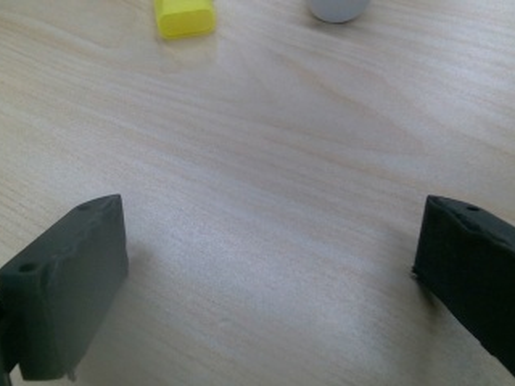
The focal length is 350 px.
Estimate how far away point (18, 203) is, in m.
0.111
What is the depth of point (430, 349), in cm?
9.0
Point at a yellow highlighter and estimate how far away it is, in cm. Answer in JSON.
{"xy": [185, 16], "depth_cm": 13.9}
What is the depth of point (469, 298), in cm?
7.2
